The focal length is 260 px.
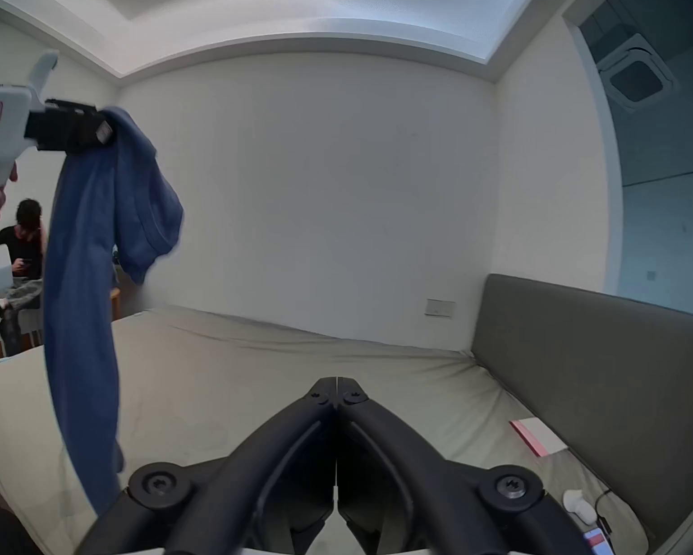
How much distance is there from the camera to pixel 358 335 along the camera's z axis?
1.46 m

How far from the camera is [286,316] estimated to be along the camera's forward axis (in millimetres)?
1462

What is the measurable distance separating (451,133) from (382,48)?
0.73 m

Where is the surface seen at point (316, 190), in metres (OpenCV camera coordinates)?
(-0.170, -0.492, 1.388)

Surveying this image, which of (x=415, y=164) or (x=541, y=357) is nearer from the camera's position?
(x=541, y=357)

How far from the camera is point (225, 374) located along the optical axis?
0.85 metres

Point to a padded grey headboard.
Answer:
(616, 361)

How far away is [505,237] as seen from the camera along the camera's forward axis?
4.172ft

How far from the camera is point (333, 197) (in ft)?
4.56

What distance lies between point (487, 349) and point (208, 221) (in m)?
1.80

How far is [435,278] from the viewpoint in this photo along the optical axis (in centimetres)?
141.7

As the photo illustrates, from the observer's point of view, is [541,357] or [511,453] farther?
[541,357]

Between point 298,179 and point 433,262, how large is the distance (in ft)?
2.98

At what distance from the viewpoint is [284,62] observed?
1302 mm

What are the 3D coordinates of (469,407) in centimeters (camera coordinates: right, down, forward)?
(47.2, 49.7, 82.7)

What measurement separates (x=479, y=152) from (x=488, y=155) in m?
0.07

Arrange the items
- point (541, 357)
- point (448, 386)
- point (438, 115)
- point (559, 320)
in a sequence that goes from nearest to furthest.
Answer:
point (559, 320), point (541, 357), point (448, 386), point (438, 115)

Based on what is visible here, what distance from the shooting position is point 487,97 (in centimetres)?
128.5
